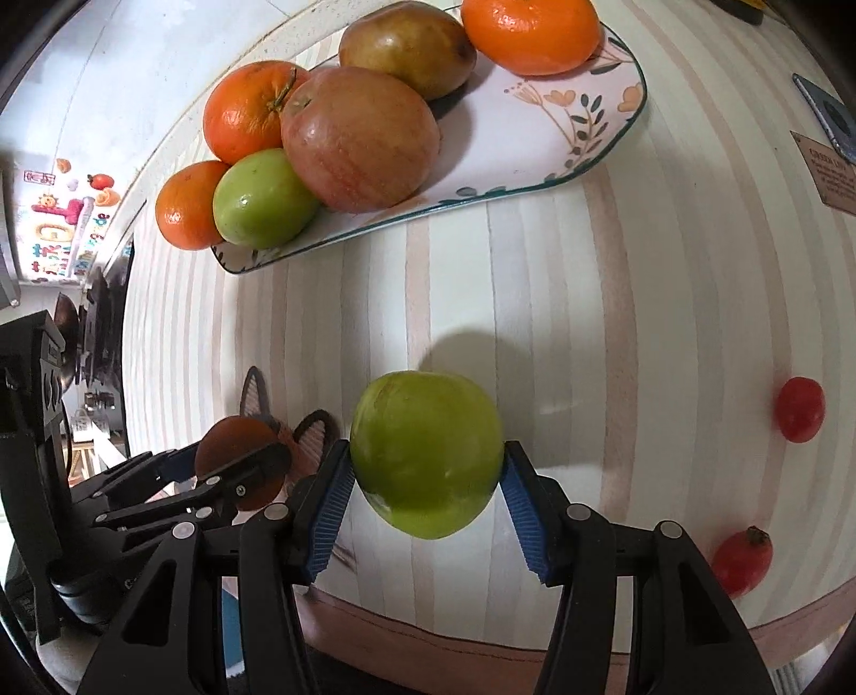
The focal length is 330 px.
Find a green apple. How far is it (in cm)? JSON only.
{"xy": [426, 435], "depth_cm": 8.8}
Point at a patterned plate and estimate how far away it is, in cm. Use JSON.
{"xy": [515, 133], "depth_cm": 11.3}
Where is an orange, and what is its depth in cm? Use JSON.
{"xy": [185, 199], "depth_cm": 13.0}
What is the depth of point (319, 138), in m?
0.087
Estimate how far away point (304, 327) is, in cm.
16.9
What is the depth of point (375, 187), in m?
0.105
